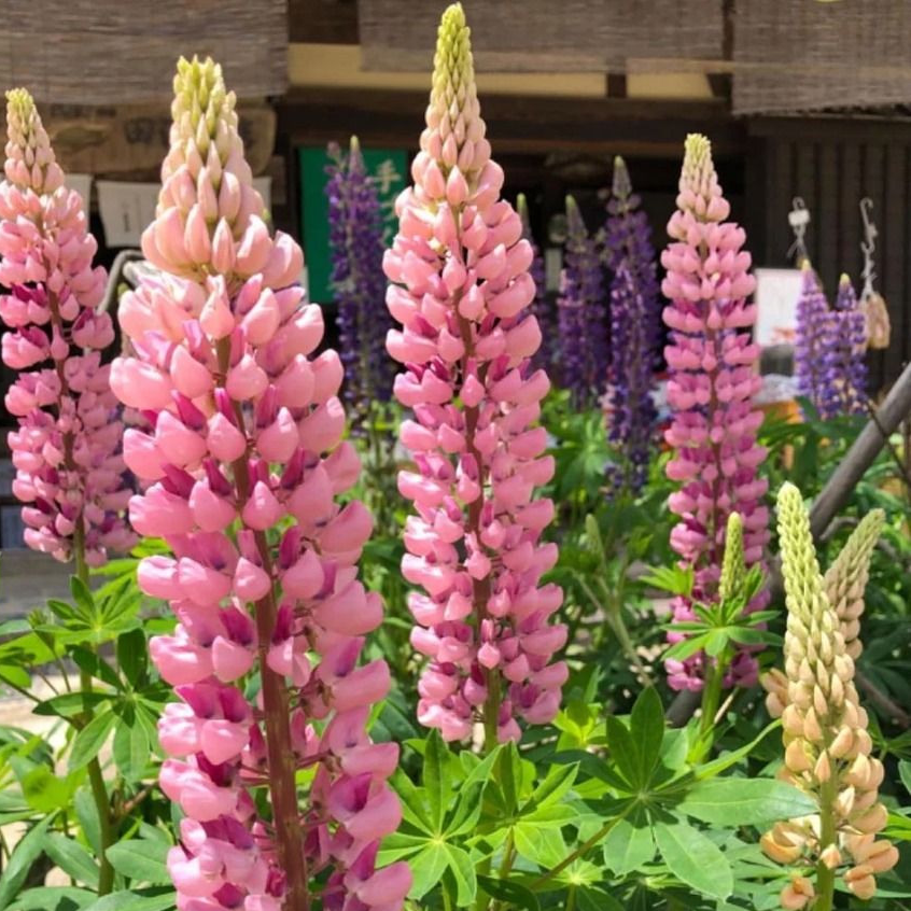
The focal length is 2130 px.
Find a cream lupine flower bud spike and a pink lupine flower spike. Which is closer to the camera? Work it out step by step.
Cream lupine flower bud spike: at (823, 725), depth ≈ 86.6 cm
Pink lupine flower spike: at (710, 398), depth ≈ 117.2 cm
Depths: 86.6 < 117.2
Answer: cream lupine flower bud spike
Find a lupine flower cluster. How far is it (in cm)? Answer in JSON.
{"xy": [303, 711], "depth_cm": 81.0}
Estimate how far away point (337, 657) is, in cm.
80.6
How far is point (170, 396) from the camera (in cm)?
79.2
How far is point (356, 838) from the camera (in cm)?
80.7
